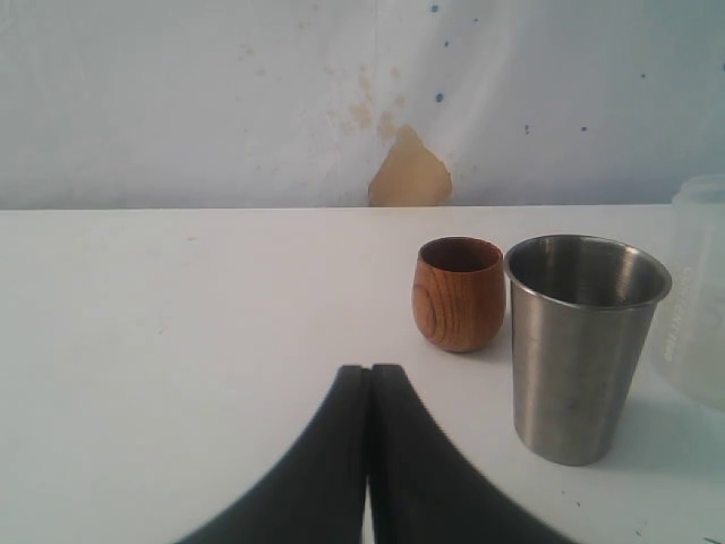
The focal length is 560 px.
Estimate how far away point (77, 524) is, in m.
0.315
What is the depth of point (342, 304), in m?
0.516
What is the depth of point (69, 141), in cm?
73.2
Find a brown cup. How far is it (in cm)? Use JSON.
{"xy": [459, 291], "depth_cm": 40.5}
